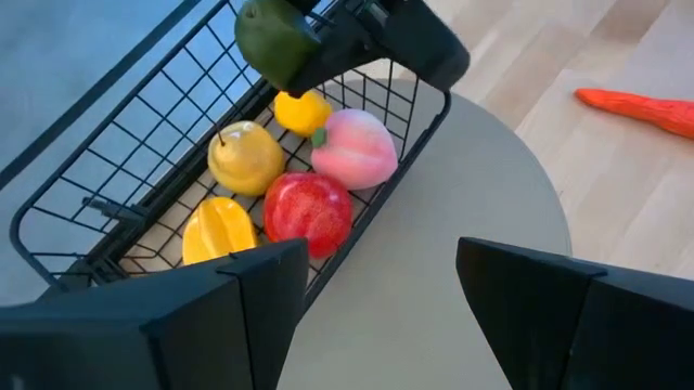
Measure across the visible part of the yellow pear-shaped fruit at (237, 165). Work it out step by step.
Real size ≈ 6.7 cm
Endpoints: (220, 183), (269, 134)
Size in pixels = sqrt((269 - 220)^2 + (183 - 134)^2) = 69 px
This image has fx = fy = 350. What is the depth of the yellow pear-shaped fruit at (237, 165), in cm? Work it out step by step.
Depth = focal length * real size / size in pixels = 350 * 6.7 / 69 = 34.0 cm
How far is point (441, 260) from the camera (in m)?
0.344
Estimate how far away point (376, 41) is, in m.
0.212
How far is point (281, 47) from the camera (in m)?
0.231
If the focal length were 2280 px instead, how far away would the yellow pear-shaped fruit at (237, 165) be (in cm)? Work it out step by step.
Depth = focal length * real size / size in pixels = 2280 * 6.7 / 69 = 221.4 cm
